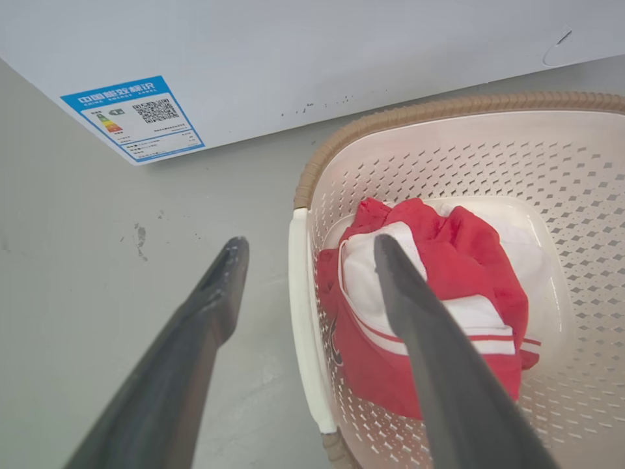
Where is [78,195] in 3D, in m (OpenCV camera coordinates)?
(-0.289, -0.049, 0.393)

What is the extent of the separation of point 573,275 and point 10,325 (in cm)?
62.7

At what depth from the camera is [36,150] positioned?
37.7 centimetres

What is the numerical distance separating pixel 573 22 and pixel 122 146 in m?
0.435

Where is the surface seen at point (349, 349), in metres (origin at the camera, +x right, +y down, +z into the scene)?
(0.029, 0.088, 0.248)

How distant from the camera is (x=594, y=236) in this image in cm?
30.8

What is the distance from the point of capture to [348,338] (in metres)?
0.248

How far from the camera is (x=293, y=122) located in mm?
334

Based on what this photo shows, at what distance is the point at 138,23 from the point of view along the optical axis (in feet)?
0.603

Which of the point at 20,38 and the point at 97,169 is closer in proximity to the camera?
the point at 20,38

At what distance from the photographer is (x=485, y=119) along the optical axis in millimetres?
232

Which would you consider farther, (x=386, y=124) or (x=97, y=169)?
(x=97, y=169)

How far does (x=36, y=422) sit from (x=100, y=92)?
1.124ft

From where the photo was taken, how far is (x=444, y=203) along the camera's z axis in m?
0.340

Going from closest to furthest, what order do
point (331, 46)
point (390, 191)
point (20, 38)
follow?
point (20, 38)
point (331, 46)
point (390, 191)

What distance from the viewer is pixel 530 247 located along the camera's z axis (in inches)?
13.45

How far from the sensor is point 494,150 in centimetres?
27.4

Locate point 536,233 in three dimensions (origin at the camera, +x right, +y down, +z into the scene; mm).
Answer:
(256, -1, 355)

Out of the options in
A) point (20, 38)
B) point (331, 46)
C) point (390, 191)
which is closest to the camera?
point (20, 38)

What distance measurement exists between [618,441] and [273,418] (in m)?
0.279

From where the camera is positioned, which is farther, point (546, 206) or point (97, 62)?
point (546, 206)

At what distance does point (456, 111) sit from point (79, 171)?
0.429 metres

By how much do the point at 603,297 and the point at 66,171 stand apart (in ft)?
2.030
